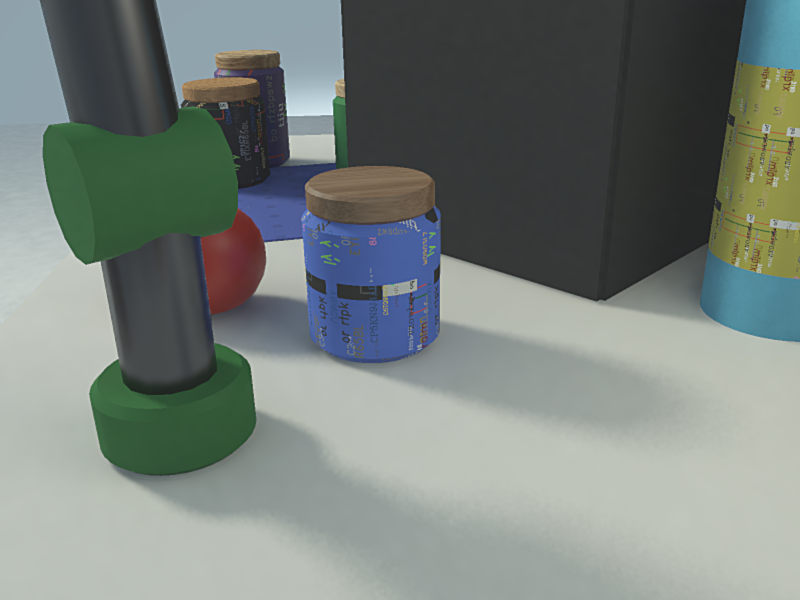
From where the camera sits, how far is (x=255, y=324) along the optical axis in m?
0.48

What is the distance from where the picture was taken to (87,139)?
0.943 feet

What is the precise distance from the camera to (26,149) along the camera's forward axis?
14.076 ft

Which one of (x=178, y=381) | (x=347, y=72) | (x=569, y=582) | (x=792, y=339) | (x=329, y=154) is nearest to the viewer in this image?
(x=569, y=582)

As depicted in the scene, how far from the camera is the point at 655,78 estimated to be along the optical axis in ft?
1.55

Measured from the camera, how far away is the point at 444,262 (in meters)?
0.58

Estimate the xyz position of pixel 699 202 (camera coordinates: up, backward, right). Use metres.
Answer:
(0.074, -0.573, 0.227)

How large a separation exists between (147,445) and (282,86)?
59.7 cm

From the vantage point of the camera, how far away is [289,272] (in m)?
0.57

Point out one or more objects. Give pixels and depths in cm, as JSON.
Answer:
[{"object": "jar", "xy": [372, 262], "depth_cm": 40.4}]

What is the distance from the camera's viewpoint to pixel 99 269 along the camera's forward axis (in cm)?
58.1

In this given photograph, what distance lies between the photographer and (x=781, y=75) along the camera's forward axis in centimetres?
40.5

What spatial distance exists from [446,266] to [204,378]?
26.7cm

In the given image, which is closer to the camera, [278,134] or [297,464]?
[297,464]

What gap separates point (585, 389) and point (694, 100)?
0.793 feet

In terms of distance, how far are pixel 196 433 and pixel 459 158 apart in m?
0.30

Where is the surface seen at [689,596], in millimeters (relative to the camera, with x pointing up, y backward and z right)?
(-106, -270, 103)

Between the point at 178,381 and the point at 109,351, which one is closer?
the point at 178,381
